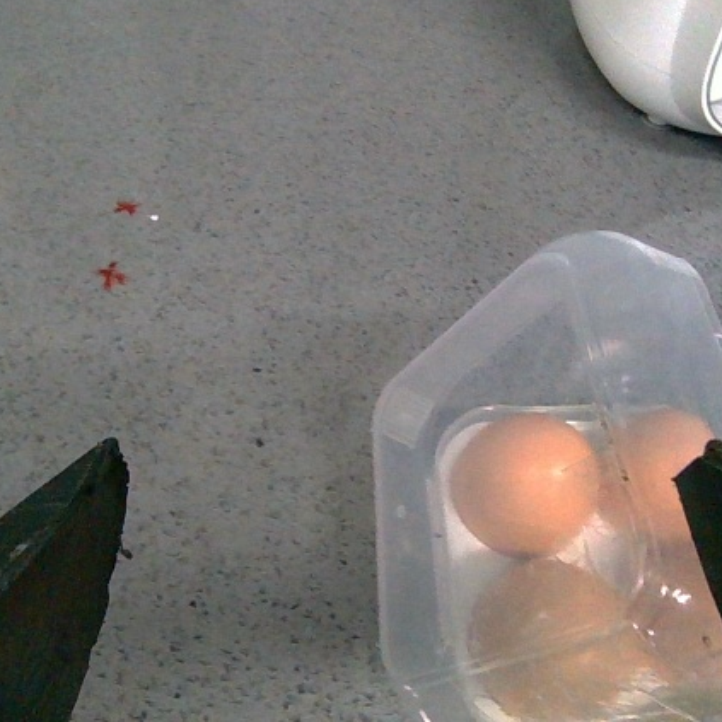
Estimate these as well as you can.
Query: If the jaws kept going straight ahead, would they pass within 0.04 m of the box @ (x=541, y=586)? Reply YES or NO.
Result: NO
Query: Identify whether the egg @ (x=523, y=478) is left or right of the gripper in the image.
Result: Right
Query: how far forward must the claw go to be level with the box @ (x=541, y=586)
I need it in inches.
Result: 1.6 in
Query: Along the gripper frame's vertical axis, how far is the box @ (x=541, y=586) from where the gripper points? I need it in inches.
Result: Down by 3.0 in
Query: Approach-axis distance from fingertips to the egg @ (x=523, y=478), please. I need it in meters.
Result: 0.066 m
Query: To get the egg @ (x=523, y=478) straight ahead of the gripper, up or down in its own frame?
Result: Down
